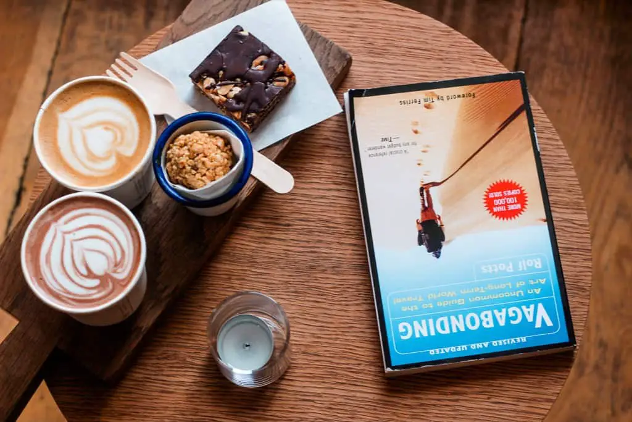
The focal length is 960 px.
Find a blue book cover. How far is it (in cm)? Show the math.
Position in the image: (456, 224)
Edge pixels: (428, 82), (484, 361)
Span in pixels = √((484 − 428)² + (361 − 82)²) = 285 px
Real span ≈ 20.4 cm
Distance from the camera = focal length × real span ÷ span in pixels = 960 × 20.4 ÷ 285 = 68.7 cm
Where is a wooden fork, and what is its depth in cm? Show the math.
Position in the image: (179, 108)
Edge pixels: (114, 60), (291, 189)
Span in pixels = √((291 − 114)² + (189 − 60)²) = 219 px
Real span ≈ 15.7 cm
Distance from the camera = focal length × real span ÷ span in pixels = 960 × 15.7 ÷ 219 = 68.8 cm
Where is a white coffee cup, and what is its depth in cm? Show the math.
Position in the image: (112, 304)
Edge pixels: (36, 214), (131, 314)
Span in pixels = √((131 − 36)² + (314 − 214)²) = 138 px
Real span ≈ 8.9 cm
Distance from the camera = focal length × real span ÷ span in pixels = 960 × 8.9 ÷ 138 = 61.9 cm
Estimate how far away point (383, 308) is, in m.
0.678
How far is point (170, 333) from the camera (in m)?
0.681
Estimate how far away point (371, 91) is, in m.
0.707
